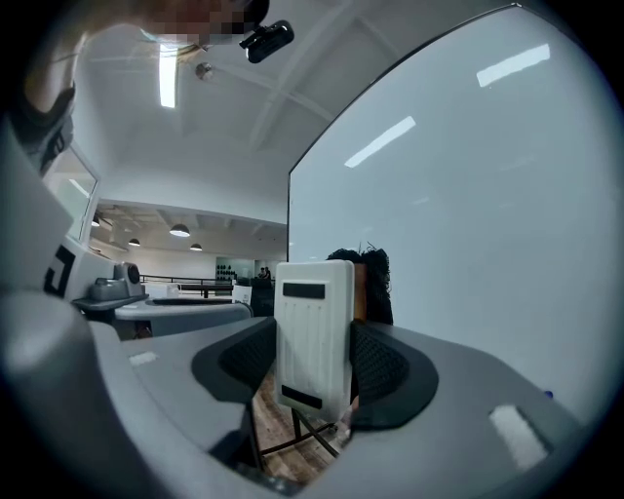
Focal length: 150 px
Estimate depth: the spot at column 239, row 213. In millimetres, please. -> 3015 mm.
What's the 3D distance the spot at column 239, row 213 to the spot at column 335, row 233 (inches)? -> 124.3 in.
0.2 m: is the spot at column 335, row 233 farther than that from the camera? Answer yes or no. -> Yes.
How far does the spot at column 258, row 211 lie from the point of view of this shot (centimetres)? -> 328.2 cm.
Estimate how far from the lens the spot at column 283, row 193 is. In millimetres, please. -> 3633 mm.
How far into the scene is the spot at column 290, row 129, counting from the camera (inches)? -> 93.2 in.
